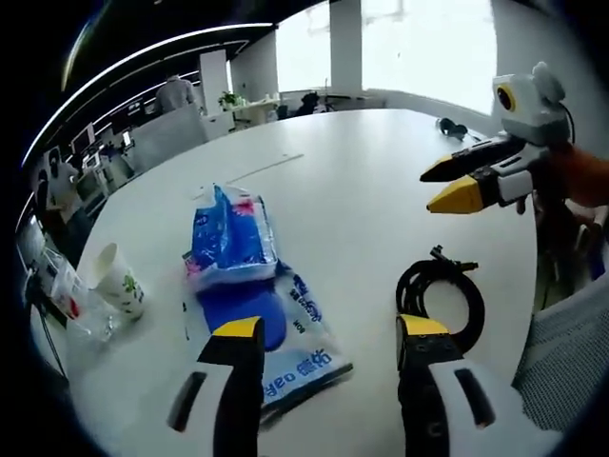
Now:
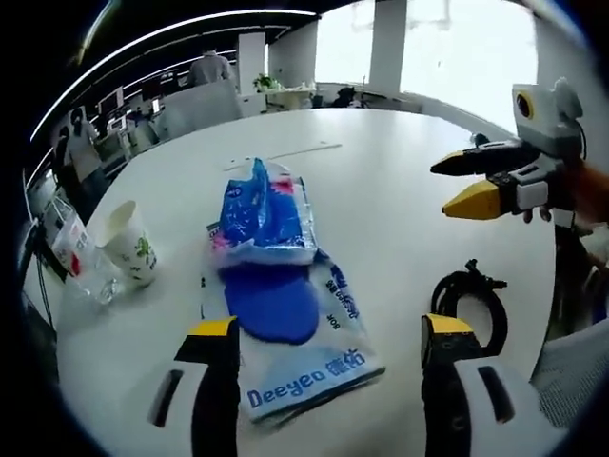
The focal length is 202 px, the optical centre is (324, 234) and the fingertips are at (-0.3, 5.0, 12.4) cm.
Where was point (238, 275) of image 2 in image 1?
[212, 296]
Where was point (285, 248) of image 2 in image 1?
[248, 266]
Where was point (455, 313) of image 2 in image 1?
[423, 303]
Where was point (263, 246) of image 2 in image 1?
[227, 268]
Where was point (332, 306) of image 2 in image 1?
[297, 312]
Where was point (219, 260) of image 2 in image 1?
[194, 285]
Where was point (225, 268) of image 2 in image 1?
[201, 292]
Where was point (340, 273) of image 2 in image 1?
[301, 281]
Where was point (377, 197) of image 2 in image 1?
[339, 201]
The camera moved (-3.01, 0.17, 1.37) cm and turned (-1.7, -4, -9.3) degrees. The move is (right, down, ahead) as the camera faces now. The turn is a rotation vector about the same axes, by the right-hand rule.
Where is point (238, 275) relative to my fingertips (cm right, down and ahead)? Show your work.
In image 1: (212, 296)
Lens distortion: too large to triangulate
Estimated depth: about 17.4 cm
Right of the camera: about -8.1 cm
Down from the camera: about 3.9 cm
Offset = (right, down, depth) - fingertips = (-8.1, 3.9, 17.4) - (-0.3, 5.0, 12.4) = (-7.8, -1.1, 5.0) cm
Between the fingers? no
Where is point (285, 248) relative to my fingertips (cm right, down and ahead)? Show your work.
In image 1: (248, 266)
Lens distortion: too large to triangulate
Estimated depth: about 16.8 cm
Right of the camera = (x - centre x) * depth / focal length = (285 - 324) * 16.8 / 202 = -3.2 cm
Down from the camera = (y - centre y) * depth / focal length = (248 - 234) * 16.8 / 202 = 1.2 cm
Offset = (right, down, depth) - fingertips = (-3.2, 1.2, 16.8) - (-0.3, 5.0, 12.4) = (-2.9, -3.8, 4.4) cm
Between the fingers? no
